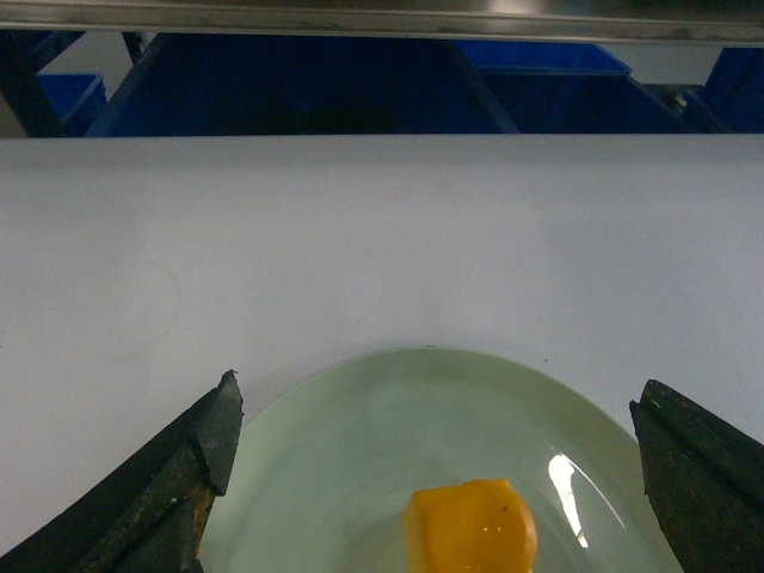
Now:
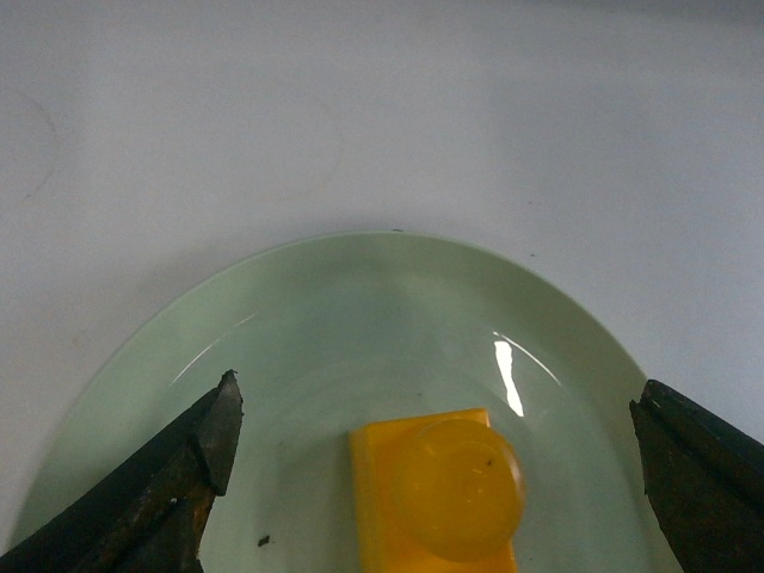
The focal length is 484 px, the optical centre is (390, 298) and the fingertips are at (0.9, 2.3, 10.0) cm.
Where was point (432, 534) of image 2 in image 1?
[463, 562]
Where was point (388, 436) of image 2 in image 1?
[430, 500]
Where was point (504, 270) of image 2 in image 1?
[518, 373]
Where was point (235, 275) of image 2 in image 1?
[303, 390]
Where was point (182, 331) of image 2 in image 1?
[268, 434]
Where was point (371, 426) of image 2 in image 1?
[417, 493]
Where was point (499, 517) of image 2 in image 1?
[514, 550]
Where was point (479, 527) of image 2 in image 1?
[499, 557]
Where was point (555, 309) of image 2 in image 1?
[566, 404]
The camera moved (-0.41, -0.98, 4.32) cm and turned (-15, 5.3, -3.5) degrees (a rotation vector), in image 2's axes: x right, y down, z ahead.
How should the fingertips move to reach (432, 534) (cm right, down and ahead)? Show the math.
Match in image 1: (463, 562)
Lens distortion: small
Corrected for the turn = (463, 562) rotated by (15, -5.3, 3.5) degrees = (402, 416)
Parallax in y = 416 - 534 = -118 px
Pixels from centre = 416 - 298 = 118 px
Depth = (focal length * move down - pixels from centre * move ahead) / parallax = (484 * (-0.98) - 118 * 4.32) / (-118) = (-474.32 - 509.76) / (-118) = -984.08 / (-118) = 8.3 cm
Right of the camera = (x - centre x) * depth / focal length = (432 - 390) * 8.3 / 484 = 0.7 cm
Down from the camera = (y - centre y) * depth / focal length = (534 - 298) * 8.3 / 484 = 4.0 cm
From the fingertips = (right, down, depth) - fingertips = (0.7, 4.0, 8.3) - (0.9, 2.3, 10.0) = (-0.2, 1.7, -1.7) cm
Between the fingers? yes
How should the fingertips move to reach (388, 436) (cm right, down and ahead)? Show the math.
Match in image 1: (430, 500)
Lens distortion: small
Corrected for the turn = (430, 500) rotated by (15, -5.3, 3.5) degrees = (376, 363)
Parallax in y = 363 - 436 = -73 px
Pixels from centre = 363 - 298 = 65 px
Depth = (focal length * move down - pixels from centre * move ahead) / parallax = (484 * (-0.98) - 65 * 4.32) / (-73) = (-474.32 - 280.8) / (-73) = -755.12 / (-73) = 10.3 cm
Right of the camera = (x - centre x) * depth / focal length = (388 - 390) * 10.3 / 484 = 0.0 cm
Down from the camera = (y - centre y) * depth / focal length = (436 - 298) * 10.3 / 484 = 2.9 cm
From the fingertips = (right, down, depth) - fingertips = (0.0, 2.9, 10.3) - (0.9, 2.3, 10.0) = (-0.9, 0.6, 0.3) cm
Between the fingers? yes
